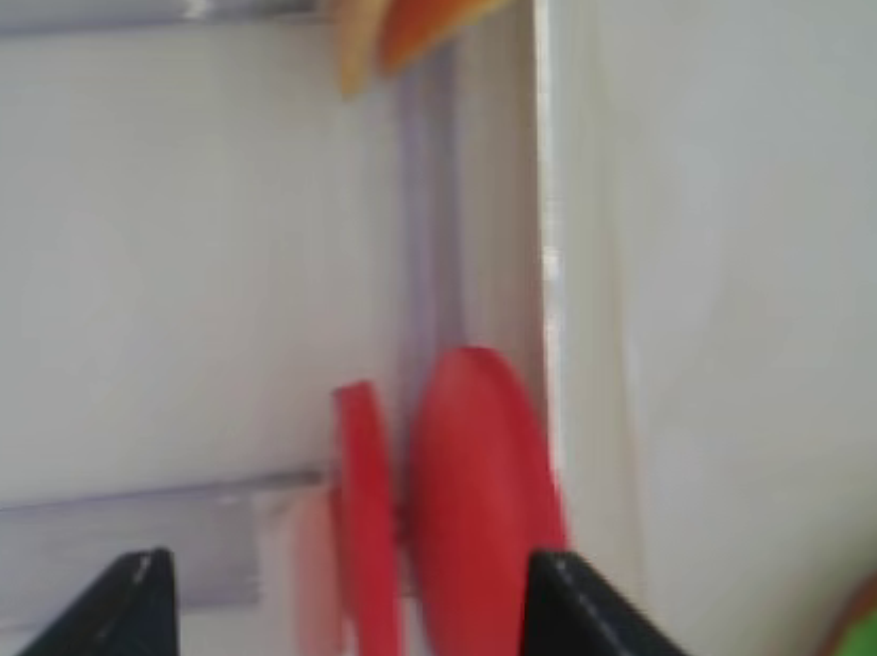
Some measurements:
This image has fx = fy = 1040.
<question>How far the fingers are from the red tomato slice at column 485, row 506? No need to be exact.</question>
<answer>3 inches</answer>
